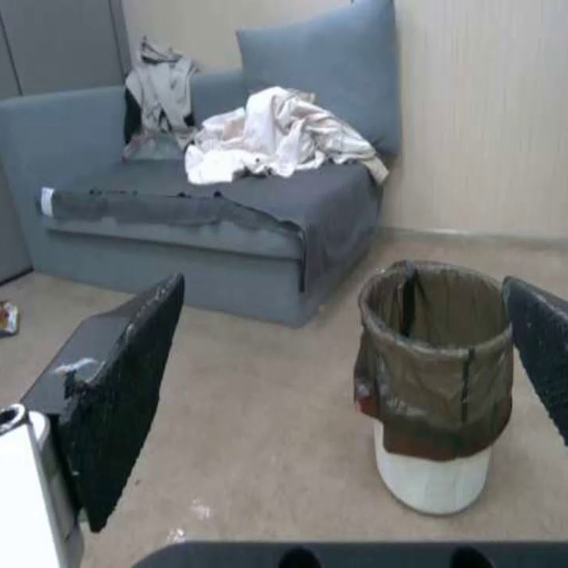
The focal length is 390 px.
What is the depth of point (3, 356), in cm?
116.2
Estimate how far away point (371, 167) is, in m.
1.39
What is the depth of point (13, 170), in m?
1.59
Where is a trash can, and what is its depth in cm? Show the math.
Location: (434, 386)
Edge pixels: (353, 383), (511, 393)
Apparent size = √((511 − 353)² + (393 − 383)²) = 158 px
True size ≈ 23.6 cm
Depth = focal length × true size / apparent size = 390 × 23.6 / 158 = 58.3 cm
